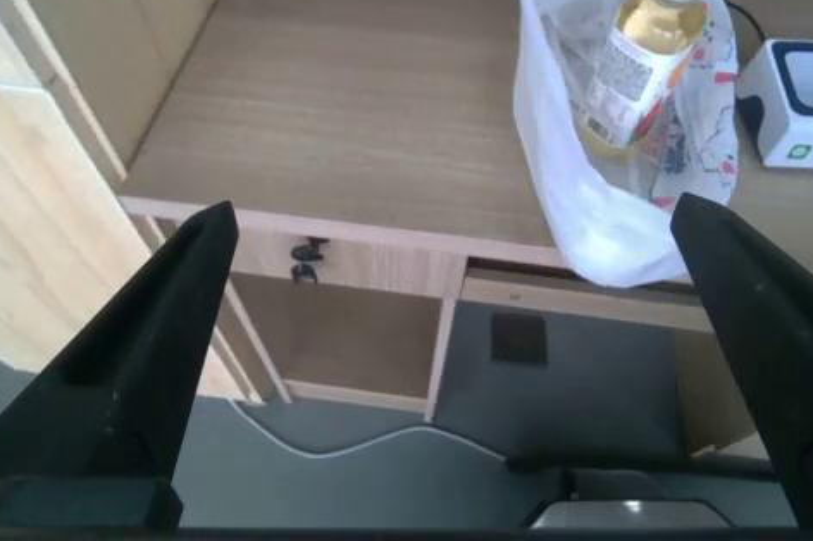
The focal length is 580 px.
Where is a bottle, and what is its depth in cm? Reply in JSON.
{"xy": [662, 14], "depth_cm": 42.2}
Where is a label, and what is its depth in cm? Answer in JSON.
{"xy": [638, 74], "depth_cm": 45.5}
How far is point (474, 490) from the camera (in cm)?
102.8
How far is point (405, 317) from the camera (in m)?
1.065
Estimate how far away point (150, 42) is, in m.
0.529
